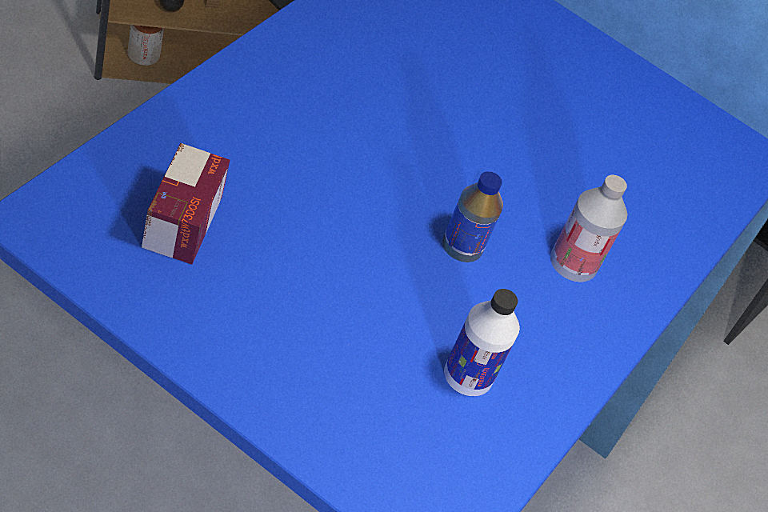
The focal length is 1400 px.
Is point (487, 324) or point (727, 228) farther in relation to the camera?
point (727, 228)

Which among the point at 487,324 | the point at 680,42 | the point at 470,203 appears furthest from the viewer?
the point at 680,42

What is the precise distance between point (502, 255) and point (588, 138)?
302mm

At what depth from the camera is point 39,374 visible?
8.835 ft

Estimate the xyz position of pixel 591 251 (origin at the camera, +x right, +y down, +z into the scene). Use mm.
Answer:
(279, -6, 1879)

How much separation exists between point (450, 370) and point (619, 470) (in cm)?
122.1

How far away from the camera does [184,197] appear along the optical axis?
1.759m

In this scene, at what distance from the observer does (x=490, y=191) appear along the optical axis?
1.815 meters

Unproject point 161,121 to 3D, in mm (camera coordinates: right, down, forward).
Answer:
(-309, -187, 1938)

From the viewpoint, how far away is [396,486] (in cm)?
165.3

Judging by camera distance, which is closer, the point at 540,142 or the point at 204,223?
the point at 204,223

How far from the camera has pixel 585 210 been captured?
6.058 ft

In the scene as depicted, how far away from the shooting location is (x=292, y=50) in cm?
209.2

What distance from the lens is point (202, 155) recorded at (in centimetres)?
181.0

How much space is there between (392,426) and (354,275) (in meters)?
0.233

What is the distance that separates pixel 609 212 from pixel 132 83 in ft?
5.559

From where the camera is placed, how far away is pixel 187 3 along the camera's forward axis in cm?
319.7
